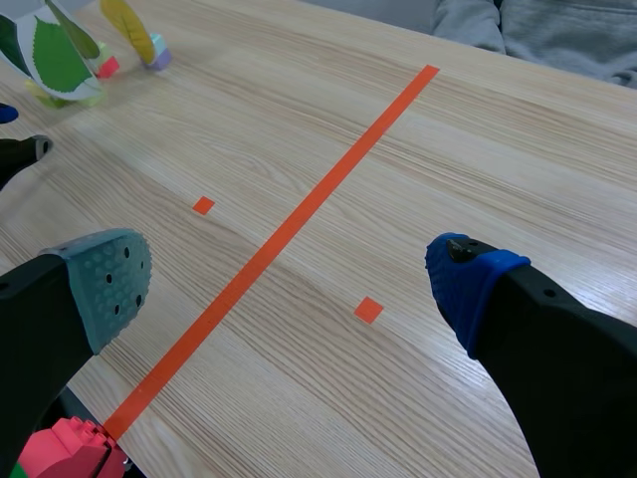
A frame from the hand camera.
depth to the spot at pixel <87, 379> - 34.0 cm
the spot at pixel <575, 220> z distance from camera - 36.3 cm
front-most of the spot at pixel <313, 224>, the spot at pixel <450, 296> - The spot at pixel <450, 296>
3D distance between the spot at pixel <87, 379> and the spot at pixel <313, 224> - 24.9 cm
